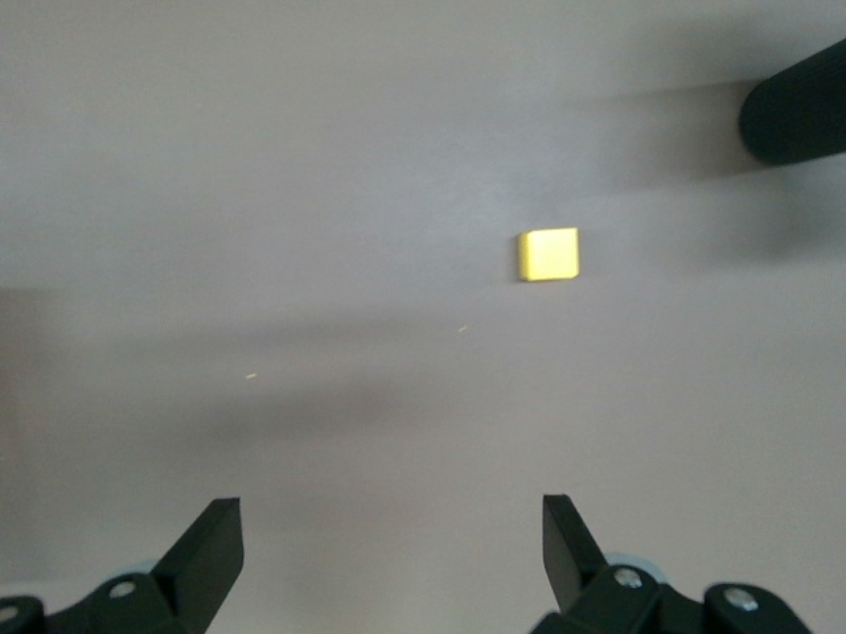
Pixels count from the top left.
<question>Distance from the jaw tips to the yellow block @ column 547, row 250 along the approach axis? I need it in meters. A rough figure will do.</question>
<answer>0.37 meters</answer>
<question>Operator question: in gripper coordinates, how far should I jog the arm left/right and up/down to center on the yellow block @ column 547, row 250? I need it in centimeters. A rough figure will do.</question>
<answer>14 centimeters right, 9 centimeters up</answer>
